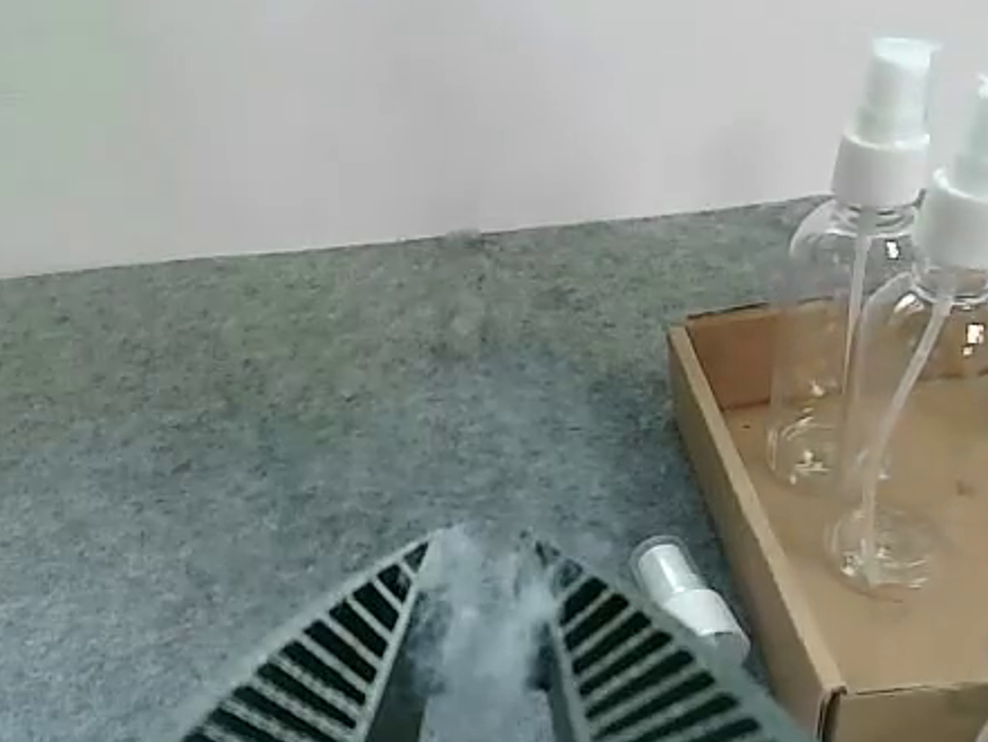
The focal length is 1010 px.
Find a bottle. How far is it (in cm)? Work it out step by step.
Location: (852, 243)
Edge pixels: (794, 240), (891, 275)
Apparent size = sqrt((891 - 794)**2 + (275 - 240)**2) = 103 px
Real size ~ 2.9 cm
Distance = focal length * real size / apparent size = 1010 * 2.9 / 103 = 28.4 cm
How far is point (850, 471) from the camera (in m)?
0.326
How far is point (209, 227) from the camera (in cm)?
47.8
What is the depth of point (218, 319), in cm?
44.4
